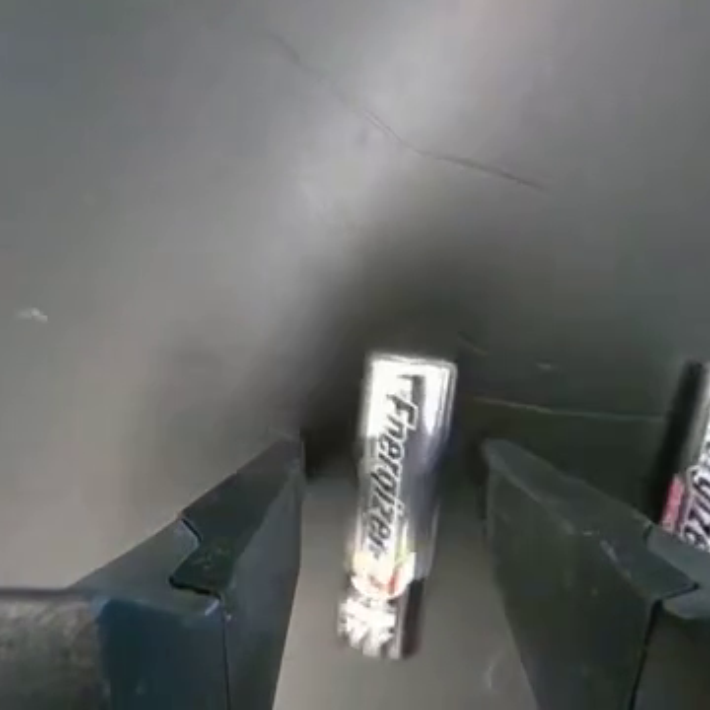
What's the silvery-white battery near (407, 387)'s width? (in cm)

roughly 1.2 cm

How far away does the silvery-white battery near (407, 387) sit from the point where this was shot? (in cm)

The depth is 9.7 cm.

